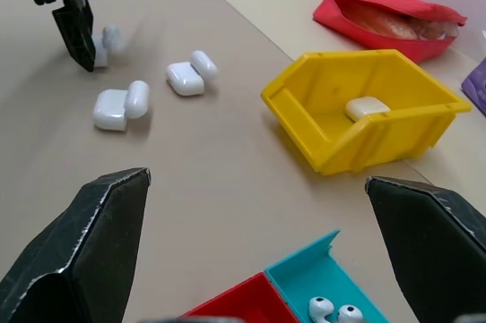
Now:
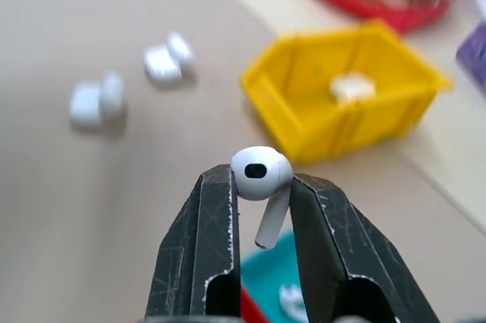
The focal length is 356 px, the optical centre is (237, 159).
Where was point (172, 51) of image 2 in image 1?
[195, 64]
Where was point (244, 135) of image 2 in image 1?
[265, 146]
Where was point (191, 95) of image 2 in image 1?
[212, 106]
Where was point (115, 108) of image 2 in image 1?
[141, 111]
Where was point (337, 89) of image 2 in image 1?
[355, 108]
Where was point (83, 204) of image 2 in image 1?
hidden
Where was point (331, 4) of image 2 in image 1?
[341, 34]
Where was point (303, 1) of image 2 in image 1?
[314, 31]
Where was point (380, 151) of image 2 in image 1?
[398, 169]
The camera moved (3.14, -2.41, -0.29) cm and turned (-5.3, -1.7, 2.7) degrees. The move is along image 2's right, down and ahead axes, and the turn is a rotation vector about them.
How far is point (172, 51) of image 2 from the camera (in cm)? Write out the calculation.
In image 1: (195, 64)
Lens distortion: small
With the camera's turn undone = (195, 64) rotated by (5.3, 1.7, -2.7) degrees = (199, 30)
Shift in x = 199 - 172 = 27 px
Pixels from centre = 199 - 237 = -38 px
Depth = (focal length × move right - pixels from centre × move ahead) / shift = (356 × 3.14 - (-38) × (-0.29)) / 27 = (1117.84 - 11.02) / 27 = 1106.82 / 27 = 41.0 cm
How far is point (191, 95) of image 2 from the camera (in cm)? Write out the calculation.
In image 1: (212, 106)
Lens distortion: small
With the camera's turn undone = (212, 106) rotated by (5.3, 1.7, -2.7) degrees = (219, 73)
Shift in x = 219 - 191 = 28 px
Pixels from centre = 219 - 237 = -18 px
Depth = (focal length × move right - pixels from centre × move ahead) / shift = (356 × 3.14 - (-18) × (-0.29)) / 28 = (1117.84 - 5.22) / 28 = 1112.62 / 28 = 39.7 cm
